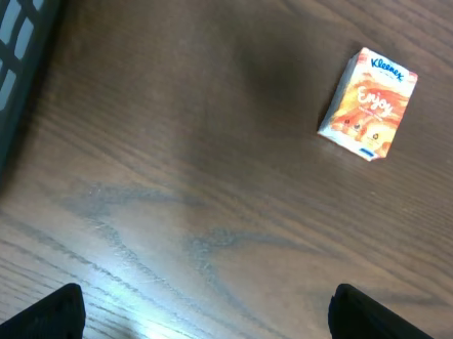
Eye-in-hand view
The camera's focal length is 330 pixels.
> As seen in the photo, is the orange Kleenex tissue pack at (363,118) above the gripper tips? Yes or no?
yes
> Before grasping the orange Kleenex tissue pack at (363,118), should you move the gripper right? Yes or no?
yes
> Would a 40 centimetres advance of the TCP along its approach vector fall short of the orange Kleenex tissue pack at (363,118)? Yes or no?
no
